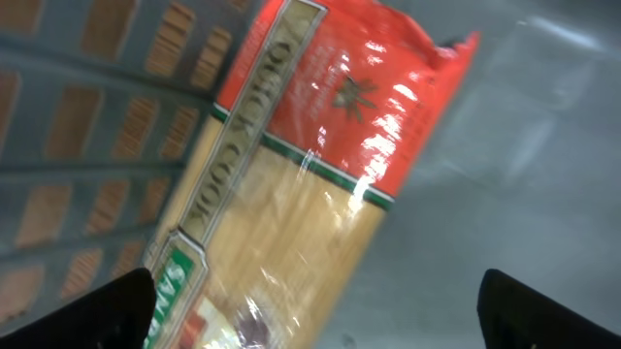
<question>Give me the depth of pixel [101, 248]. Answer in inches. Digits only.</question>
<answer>6.2</answer>
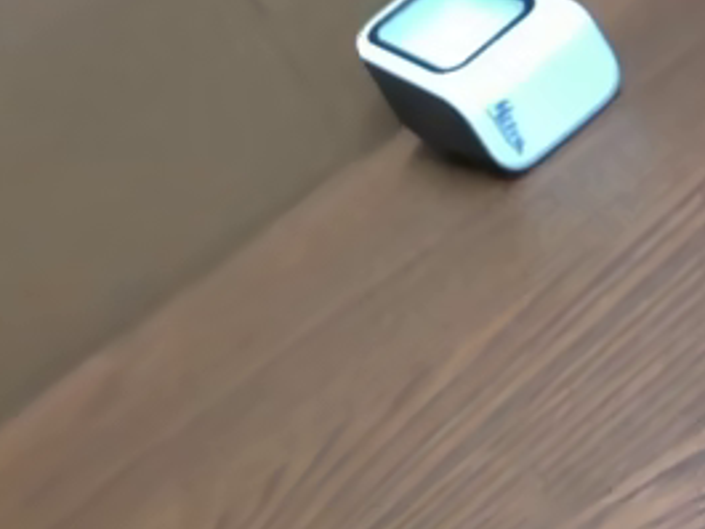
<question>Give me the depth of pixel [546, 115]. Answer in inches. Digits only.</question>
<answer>19.7</answer>
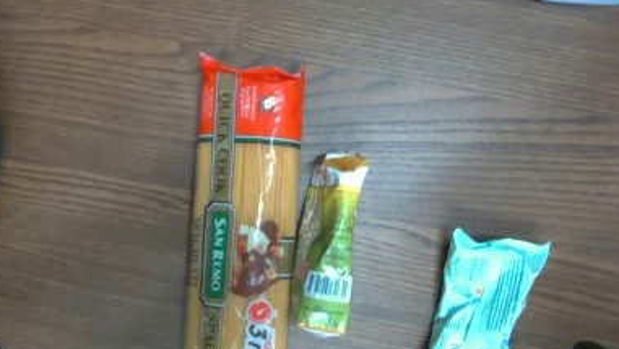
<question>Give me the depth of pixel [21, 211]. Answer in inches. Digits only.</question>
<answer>16.7</answer>
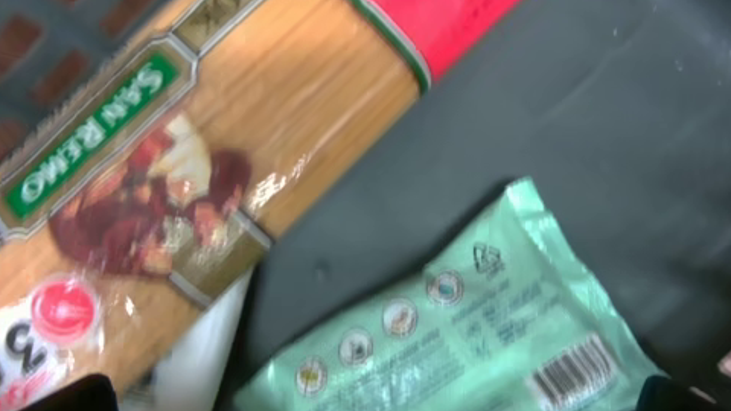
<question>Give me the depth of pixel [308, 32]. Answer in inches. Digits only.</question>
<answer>6.5</answer>
